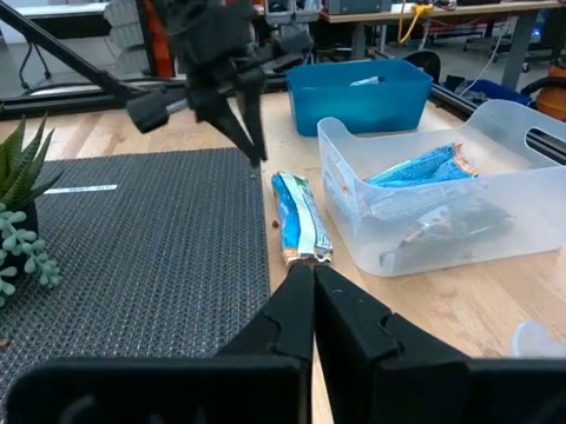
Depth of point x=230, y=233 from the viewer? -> 34.1 centimetres.
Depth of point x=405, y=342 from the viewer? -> 6.2 centimetres.
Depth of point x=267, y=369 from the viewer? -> 3.4 centimetres.
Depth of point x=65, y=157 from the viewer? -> 49.5 centimetres.
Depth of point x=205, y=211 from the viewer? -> 37.2 centimetres.
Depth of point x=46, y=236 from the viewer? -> 34.7 centimetres.
